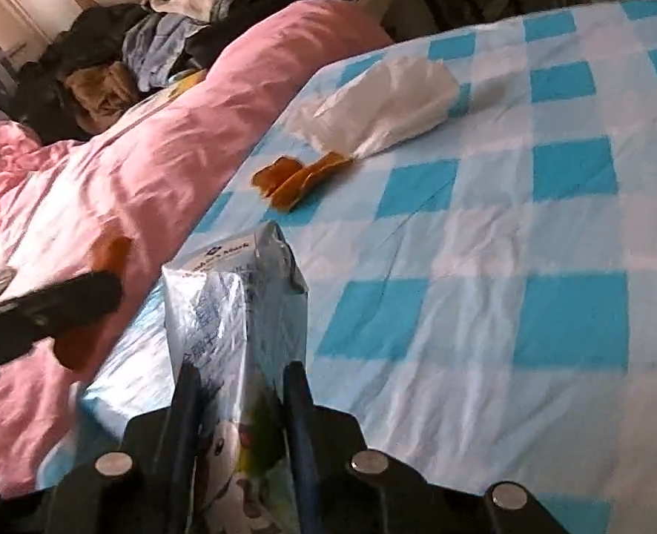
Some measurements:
1. dist the surface at (162, 367) to the surface at (426, 335)?
19.1 centimetres
2. dist the surface at (536, 16) to the surface at (360, 453)?
48.2 centimetres
3. dist the surface at (403, 69) to the surface at (67, 204)?
55.4 centimetres
